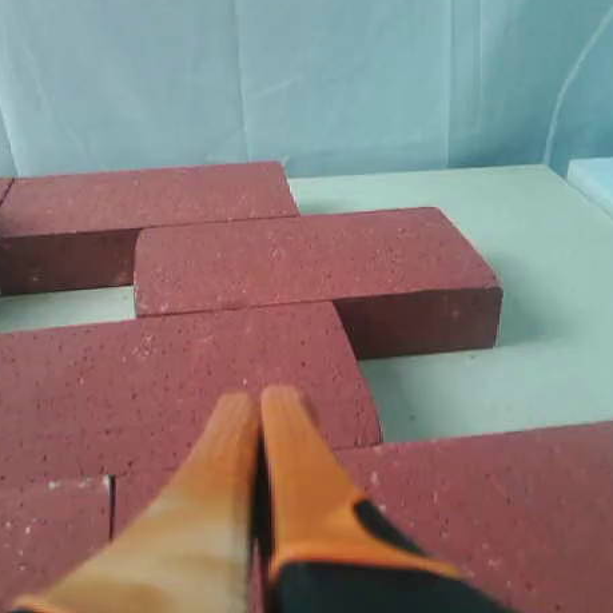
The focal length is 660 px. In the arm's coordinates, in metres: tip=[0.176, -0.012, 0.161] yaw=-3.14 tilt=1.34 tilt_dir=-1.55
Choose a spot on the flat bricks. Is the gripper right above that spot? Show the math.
Flat bricks: at (136, 379)
Going straight down, the gripper lands: below the picture
Offset right in the picture ≈ -0.073 m
Offset up in the picture ≈ 0.172 m
Picture right, in the arm's axes = (cos(yaw), sin(yaw)) = (cos(-3.14), sin(-3.14)) = (-1.000, -0.002)
Picture up, in the arm's axes = (-sin(yaw), cos(yaw)) = (0.002, -1.000)
Move = offset right * picture right + offset up * picture up = -0.073 * (-1.000, -0.002) + 0.172 * (0.002, -1.000) = (0.073, -0.172) m
Goal = tip + move = (0.176, -0.012) + (0.073, -0.172) = (0.249, -0.184) m
Length of the move = sqrt(0.073^2 + (-0.172)^2) = 0.187 m
Lined up (within 0.02 m)? 0.187 >= 0.02, so no
